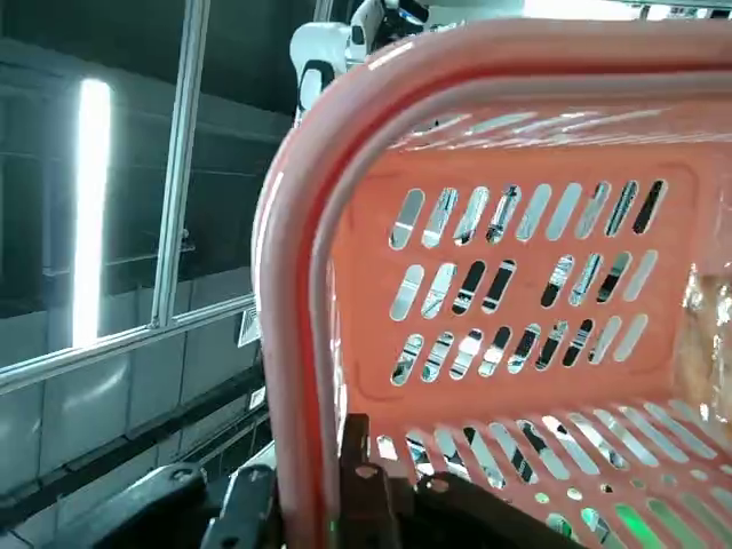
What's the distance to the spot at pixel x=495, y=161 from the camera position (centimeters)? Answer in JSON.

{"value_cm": 23}

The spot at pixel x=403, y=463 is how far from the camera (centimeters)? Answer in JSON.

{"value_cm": 23}

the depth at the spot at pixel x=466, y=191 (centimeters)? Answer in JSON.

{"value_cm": 23}

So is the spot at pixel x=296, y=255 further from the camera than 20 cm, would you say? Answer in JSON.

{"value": false}

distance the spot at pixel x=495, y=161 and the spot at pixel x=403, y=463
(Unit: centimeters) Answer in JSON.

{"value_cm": 16}

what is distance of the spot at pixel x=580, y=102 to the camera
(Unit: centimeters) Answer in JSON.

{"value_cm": 8}

